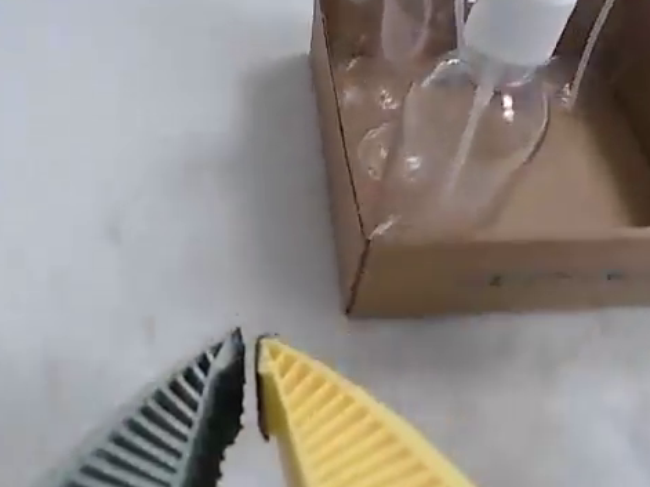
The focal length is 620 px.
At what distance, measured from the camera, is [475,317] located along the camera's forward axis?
0.794ft

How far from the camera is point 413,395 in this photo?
22.3 centimetres

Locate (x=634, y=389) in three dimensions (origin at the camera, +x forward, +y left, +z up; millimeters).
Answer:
(234, -112, -53)

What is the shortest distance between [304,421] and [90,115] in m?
0.220

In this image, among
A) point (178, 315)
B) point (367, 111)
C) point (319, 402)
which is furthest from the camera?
point (367, 111)

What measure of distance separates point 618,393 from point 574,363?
0.69 inches

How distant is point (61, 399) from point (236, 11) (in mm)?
220

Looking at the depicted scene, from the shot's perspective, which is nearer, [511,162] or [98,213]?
[511,162]

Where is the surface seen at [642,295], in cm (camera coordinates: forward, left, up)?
(24.6, -12.1, -2.0)

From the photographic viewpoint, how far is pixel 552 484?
0.695 ft

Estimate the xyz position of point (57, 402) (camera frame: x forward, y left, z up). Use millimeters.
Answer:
(209, 91, -54)

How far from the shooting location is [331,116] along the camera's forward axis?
256 millimetres

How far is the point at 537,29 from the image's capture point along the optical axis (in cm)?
15.1

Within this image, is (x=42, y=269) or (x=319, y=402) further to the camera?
(x=42, y=269)

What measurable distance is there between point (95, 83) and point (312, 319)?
16.0 centimetres

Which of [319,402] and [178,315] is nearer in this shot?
[319,402]

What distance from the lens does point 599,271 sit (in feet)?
0.742

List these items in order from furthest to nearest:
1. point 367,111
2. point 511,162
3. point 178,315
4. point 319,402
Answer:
point 367,111 → point 178,315 → point 511,162 → point 319,402

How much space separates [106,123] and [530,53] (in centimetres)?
19.4

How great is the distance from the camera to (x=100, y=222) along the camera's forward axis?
0.249 m

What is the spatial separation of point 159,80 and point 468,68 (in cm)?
17.9

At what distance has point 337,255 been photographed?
0.816 ft

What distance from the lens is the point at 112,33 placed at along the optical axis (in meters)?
0.312
